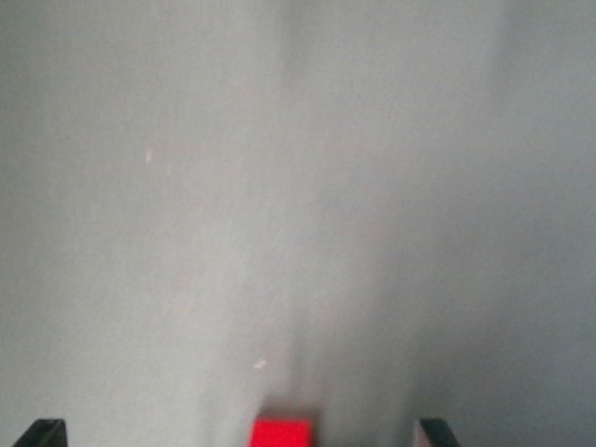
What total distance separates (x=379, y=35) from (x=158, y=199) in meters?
0.139

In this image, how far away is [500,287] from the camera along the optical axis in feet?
1.055

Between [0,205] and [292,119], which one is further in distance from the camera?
[0,205]

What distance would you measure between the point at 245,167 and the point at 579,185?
16.7 centimetres

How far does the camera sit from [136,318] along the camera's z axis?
342mm

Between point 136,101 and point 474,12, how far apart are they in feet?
0.544

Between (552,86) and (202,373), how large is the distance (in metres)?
0.246

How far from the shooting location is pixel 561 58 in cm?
27.8

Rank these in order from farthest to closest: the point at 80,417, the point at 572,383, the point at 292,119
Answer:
the point at 80,417 > the point at 572,383 > the point at 292,119

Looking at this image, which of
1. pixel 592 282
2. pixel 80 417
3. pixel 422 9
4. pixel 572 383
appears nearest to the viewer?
pixel 422 9

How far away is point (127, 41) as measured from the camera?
0.285 metres

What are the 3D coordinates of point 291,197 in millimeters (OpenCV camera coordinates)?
(-4, -13, 309)

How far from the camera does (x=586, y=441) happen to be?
35.5 cm

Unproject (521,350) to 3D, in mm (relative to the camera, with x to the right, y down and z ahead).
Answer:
(125, 71, 335)

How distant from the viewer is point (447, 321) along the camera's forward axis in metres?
0.331

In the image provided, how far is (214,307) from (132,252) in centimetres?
5.6

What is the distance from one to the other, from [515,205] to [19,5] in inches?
10.42

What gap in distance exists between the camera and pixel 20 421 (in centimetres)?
37.5

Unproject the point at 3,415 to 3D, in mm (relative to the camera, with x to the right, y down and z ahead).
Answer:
(-193, 126, 373)

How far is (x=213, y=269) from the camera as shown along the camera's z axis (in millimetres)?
327

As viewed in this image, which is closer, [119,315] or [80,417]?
[119,315]

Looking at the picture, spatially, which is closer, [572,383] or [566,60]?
[566,60]

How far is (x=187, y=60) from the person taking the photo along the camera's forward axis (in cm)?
28.6
